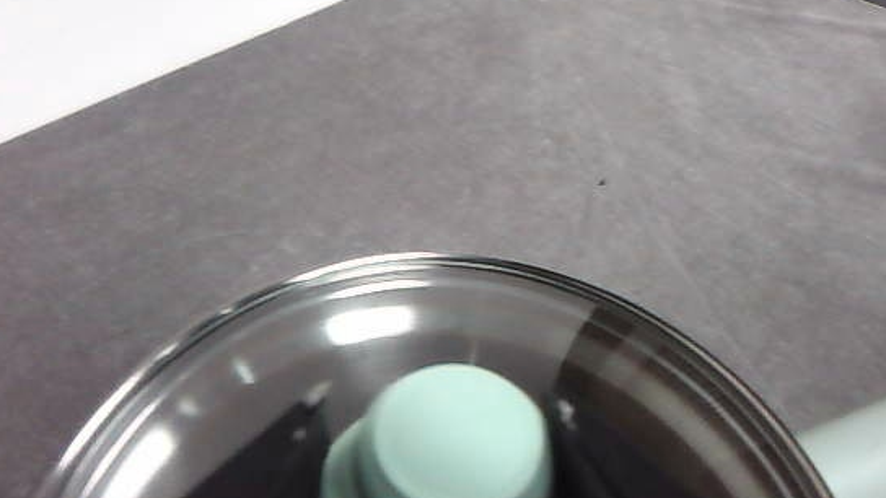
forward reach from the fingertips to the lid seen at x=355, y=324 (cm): 6.2
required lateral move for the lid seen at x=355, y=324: left
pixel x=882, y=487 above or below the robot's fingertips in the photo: below
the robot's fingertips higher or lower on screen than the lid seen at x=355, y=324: lower
